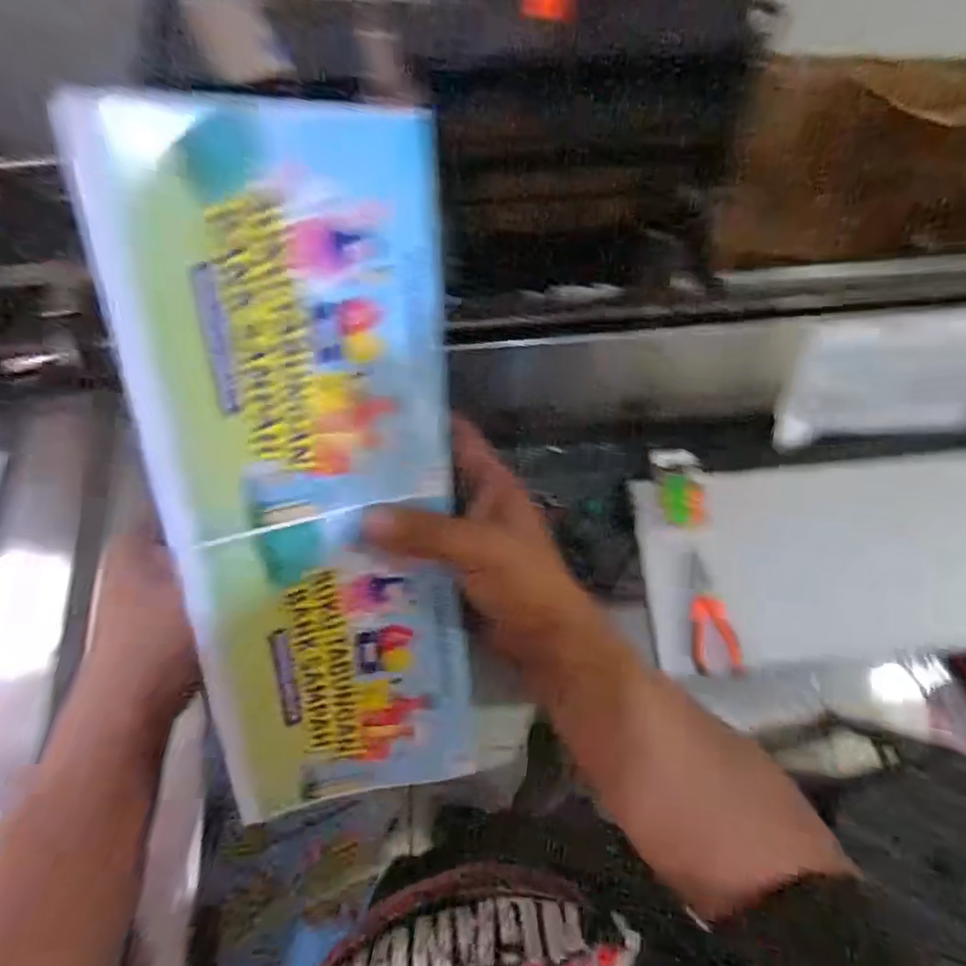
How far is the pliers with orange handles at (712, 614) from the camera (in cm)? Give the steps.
Endpoints: (696, 551), (717, 676)
True span ≈ 15.4 cm
Apparent span = √((717 - 696)² + (676 - 551)²) = 127 px
Focal length ≈ 610 px
Depth = focal length · true span / apparent span = 610 · 15.4 / 127 = 74.0 cm
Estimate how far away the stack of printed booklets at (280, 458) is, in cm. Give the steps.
Endpoints: (235, 95), (384, 789)
True span ≈ 30.7 cm
Apparent span = √((384 - 235)² + (789 - 95)²) = 710 px
Depth = focal length · true span / apparent span = 610 · 30.7 / 710 = 26.4 cm
